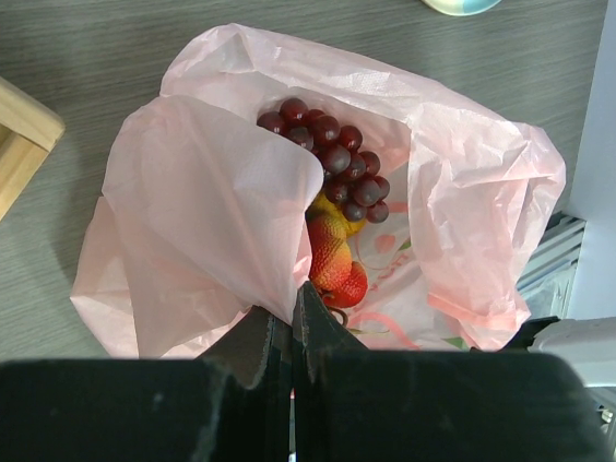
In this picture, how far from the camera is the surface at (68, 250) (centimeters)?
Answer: 29 centimeters.
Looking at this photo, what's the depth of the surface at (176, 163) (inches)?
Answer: 6 inches.
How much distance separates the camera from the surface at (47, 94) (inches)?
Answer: 10 inches.
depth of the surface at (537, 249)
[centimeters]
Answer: 65 centimeters.
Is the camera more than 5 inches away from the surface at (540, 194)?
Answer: Yes.
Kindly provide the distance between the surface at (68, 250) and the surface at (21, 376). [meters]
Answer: 0.30 meters.
